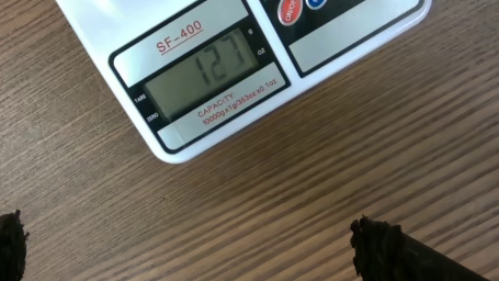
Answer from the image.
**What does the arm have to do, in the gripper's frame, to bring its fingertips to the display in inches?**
0.1 in left / 0.5 in up / 3.3 in forward

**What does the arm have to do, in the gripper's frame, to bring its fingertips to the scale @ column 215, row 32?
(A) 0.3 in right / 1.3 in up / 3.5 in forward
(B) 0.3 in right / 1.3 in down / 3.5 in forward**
(A) 0.3 in right / 1.3 in up / 3.5 in forward

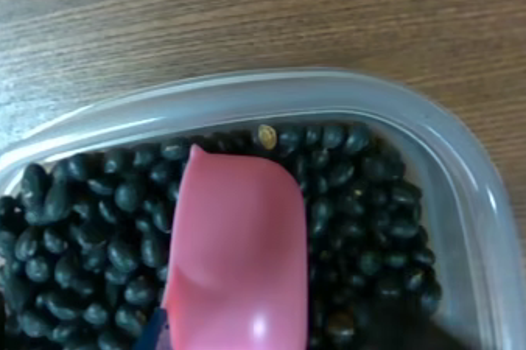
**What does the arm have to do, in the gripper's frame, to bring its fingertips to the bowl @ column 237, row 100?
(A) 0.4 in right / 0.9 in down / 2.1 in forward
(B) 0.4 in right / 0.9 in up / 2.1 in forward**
(B) 0.4 in right / 0.9 in up / 2.1 in forward

